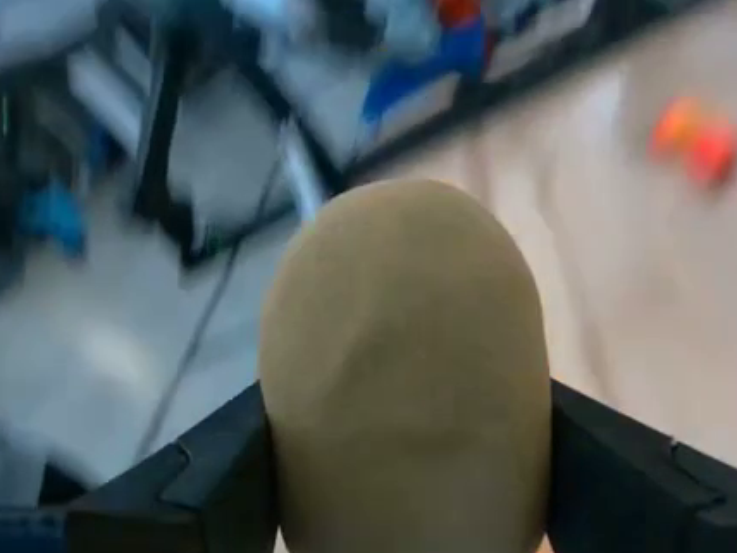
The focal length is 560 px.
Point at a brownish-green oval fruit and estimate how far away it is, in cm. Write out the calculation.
Location: (405, 367)
Edges: (264, 392), (548, 392)
Size in pixels = 548 − 264 = 284 px
Actual size ≈ 4.2 cm
Depth = focal length × actual size ÷ size in pixels = 560 × 4.2 ÷ 284 = 8.3 cm
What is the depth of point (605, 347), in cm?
32.1
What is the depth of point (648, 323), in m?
0.314
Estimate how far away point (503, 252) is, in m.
0.082
